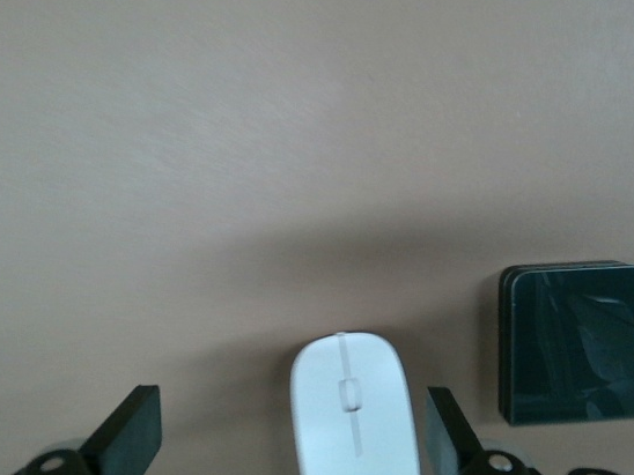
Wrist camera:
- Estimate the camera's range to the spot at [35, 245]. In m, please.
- around 0.230 meters
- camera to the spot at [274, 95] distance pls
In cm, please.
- around 22.6 centimeters
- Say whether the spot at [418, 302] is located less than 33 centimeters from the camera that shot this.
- yes
